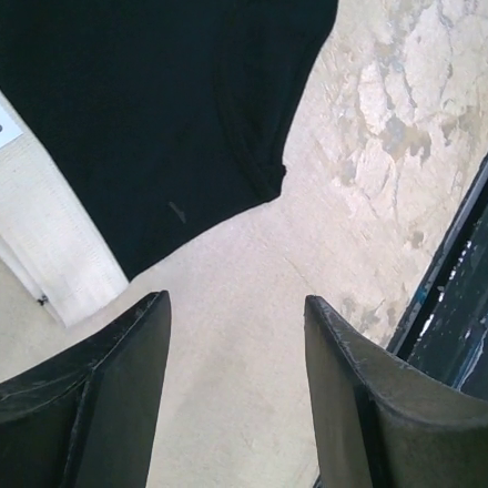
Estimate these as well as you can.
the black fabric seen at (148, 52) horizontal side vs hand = left
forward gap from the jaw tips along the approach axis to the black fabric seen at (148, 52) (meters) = 0.131
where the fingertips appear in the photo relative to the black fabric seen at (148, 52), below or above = below
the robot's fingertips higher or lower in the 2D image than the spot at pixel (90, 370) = higher
